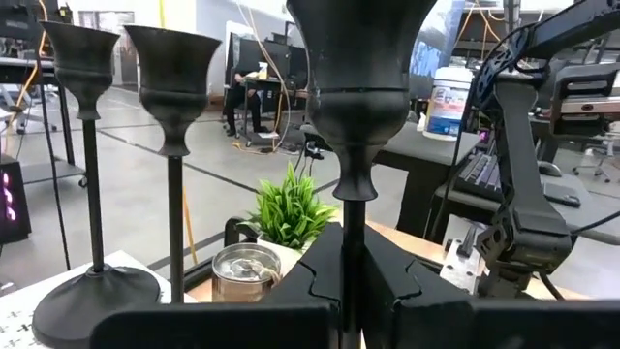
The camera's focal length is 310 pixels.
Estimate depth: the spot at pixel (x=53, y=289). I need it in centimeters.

20.4 cm

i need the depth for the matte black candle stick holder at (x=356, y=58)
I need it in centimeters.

7.3 cm

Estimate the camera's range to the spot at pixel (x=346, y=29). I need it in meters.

0.071 m

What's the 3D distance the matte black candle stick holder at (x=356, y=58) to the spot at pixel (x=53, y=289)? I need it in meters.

0.245 m

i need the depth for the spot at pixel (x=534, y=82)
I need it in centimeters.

44.9 cm

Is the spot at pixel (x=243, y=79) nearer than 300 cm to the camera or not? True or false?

False

